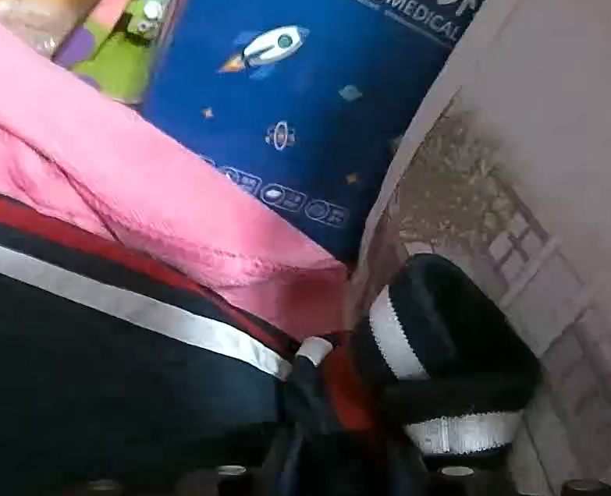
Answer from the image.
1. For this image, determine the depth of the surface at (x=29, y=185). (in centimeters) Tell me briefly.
The surface at (x=29, y=185) lies at roughly 17.9 centimeters from the camera.
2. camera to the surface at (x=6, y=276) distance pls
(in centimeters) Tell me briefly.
The z-distance from the camera to the surface at (x=6, y=276) is 13.9 centimeters.
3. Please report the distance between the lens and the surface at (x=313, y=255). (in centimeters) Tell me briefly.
The depth of the surface at (x=313, y=255) is 19.7 centimeters.
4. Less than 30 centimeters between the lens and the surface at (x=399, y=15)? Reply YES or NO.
YES
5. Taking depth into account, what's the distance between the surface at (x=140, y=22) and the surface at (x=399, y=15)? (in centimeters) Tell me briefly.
Straight-line distance, the surface at (x=140, y=22) to the surface at (x=399, y=15): 15.4 centimeters.
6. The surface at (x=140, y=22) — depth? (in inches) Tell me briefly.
Along the camera's viewing axis, the surface at (x=140, y=22) is 10.8 inches out.
